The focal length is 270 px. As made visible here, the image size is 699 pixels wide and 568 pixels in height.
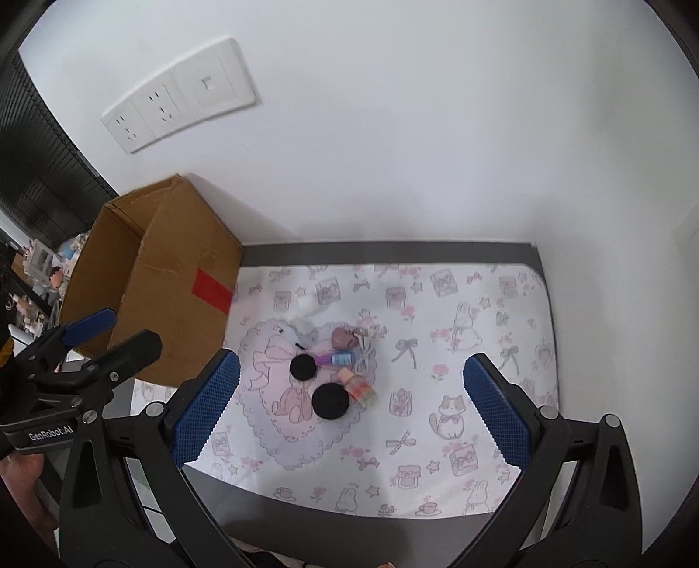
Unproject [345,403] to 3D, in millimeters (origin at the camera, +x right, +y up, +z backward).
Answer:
(-4, -178, -349)

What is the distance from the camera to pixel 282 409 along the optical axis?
367mm

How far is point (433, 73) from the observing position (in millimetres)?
199

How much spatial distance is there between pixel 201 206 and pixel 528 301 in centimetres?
55.4

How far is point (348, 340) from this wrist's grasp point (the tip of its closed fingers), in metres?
0.256

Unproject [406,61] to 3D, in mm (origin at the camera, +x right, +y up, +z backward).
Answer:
(56, 205, -192)

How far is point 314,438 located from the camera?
340 mm

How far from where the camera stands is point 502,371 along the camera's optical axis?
1.092 ft

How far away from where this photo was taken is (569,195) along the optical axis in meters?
0.278

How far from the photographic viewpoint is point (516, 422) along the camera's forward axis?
0.064 meters

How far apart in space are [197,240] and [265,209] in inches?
4.82

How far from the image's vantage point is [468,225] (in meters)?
0.404

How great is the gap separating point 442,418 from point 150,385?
1.810 feet

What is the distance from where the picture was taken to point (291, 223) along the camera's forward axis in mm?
454

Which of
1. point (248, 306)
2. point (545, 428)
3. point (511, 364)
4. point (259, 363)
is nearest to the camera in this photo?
point (545, 428)

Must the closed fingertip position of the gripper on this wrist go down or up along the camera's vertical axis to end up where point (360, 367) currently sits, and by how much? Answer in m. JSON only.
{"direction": "down", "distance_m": 0.095}

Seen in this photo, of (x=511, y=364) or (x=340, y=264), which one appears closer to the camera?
(x=511, y=364)

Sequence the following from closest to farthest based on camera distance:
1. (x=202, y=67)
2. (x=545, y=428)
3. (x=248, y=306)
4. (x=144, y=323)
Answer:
(x=545, y=428) < (x=202, y=67) < (x=144, y=323) < (x=248, y=306)

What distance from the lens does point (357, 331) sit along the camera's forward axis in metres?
0.403

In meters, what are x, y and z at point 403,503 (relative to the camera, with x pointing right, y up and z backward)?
(0.078, -0.317, -0.273)

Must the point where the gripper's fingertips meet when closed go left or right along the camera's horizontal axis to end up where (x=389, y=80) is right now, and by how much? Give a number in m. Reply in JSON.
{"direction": "right", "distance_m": 0.041}

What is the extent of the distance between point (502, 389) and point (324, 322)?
356 millimetres

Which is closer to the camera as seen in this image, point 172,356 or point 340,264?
point 172,356

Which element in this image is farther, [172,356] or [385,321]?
[385,321]

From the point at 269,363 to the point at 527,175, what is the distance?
0.474m

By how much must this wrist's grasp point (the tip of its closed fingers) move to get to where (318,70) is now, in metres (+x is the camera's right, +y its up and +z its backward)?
(-0.030, 0.242, -0.080)

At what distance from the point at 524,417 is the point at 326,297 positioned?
1.270 ft
